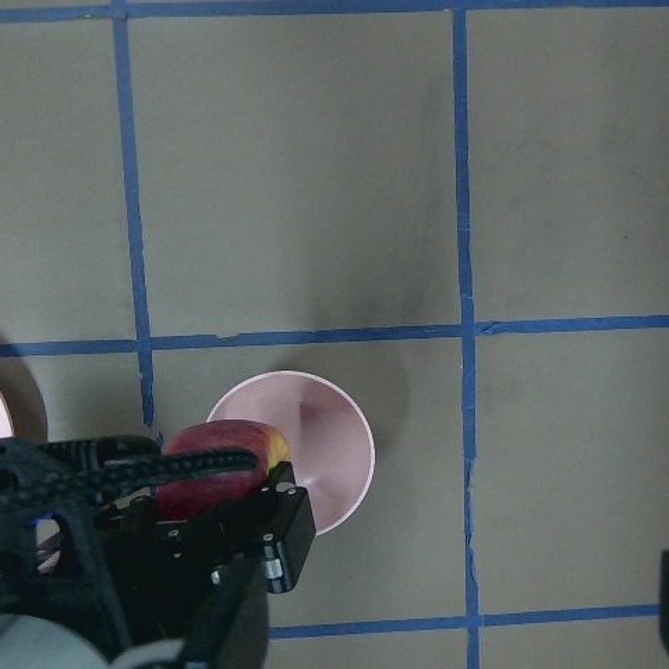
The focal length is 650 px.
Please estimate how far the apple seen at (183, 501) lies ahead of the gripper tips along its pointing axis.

15.3 cm.

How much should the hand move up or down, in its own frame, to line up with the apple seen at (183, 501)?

Down by 4.0 cm.

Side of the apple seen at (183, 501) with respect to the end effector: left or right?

Left.

